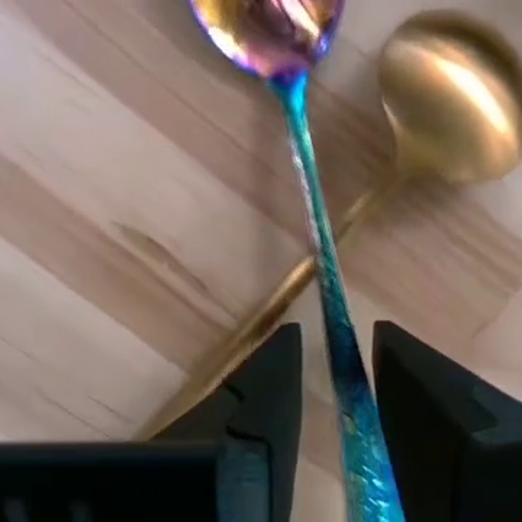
Which way, left or right, should the gold spoon at pixel (454, 86) be dragged across the image to reach the iridescent purple spoon at pixel (271, 34)? Left
Which vertical direction in the frame moves the gripper away from the iridescent purple spoon at pixel (271, 34)? Down
